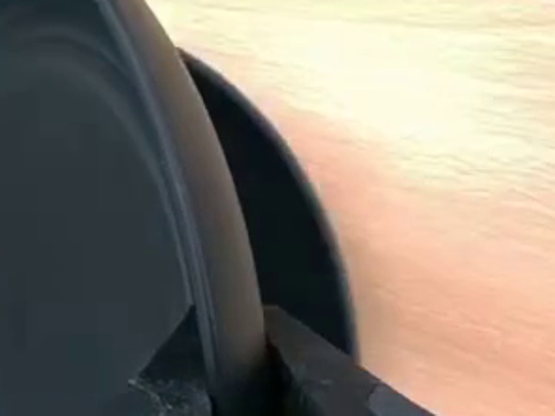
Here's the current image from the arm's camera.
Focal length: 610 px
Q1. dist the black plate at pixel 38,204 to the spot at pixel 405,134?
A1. approximately 10.6 cm

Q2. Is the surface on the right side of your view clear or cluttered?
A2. It is clear, with nothing resting on that part.

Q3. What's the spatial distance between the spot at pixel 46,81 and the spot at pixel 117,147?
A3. approximately 3.4 cm

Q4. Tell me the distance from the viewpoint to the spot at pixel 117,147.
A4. approximately 14.0 cm

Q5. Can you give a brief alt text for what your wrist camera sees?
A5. Close-up of dark, round-edged dishware

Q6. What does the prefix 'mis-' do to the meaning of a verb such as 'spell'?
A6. It adds the sense of doing the action wrongly, so 'misspell' means to spell incorrectly.

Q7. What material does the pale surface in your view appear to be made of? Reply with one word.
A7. Wood

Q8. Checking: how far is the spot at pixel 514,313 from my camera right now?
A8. approximately 17.2 cm

